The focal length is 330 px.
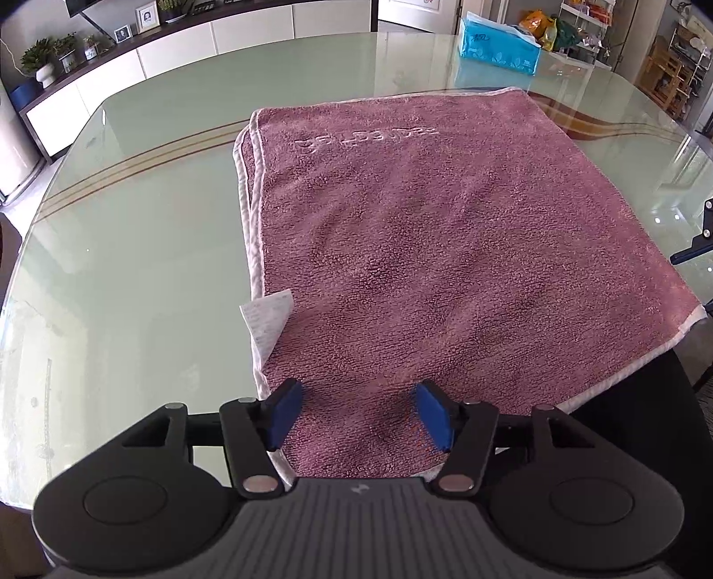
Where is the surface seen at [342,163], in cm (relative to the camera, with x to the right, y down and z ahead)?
(-1.4, -11.0, 23.6)

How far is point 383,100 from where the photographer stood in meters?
0.296

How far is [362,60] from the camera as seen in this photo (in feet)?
1.322

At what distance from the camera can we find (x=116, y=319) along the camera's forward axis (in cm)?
19.7

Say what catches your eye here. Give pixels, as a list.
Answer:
- glass table (134, 276)

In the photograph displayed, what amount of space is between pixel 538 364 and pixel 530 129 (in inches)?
10.21

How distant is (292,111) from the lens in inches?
10.92

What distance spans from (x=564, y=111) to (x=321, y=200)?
0.432 metres

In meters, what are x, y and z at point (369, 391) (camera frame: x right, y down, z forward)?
(0.004, 0.039, 0.155)

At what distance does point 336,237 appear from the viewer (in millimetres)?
198

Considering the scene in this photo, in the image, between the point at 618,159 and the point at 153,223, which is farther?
the point at 618,159

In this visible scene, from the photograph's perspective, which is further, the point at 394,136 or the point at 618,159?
the point at 618,159

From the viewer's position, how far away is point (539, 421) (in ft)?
0.256

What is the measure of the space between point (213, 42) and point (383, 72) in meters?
1.356

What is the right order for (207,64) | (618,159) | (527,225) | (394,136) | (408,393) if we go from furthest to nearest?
(207,64) → (618,159) → (394,136) → (527,225) → (408,393)

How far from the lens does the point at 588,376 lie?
159 millimetres

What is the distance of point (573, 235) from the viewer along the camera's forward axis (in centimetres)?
21.2

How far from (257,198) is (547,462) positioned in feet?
0.739
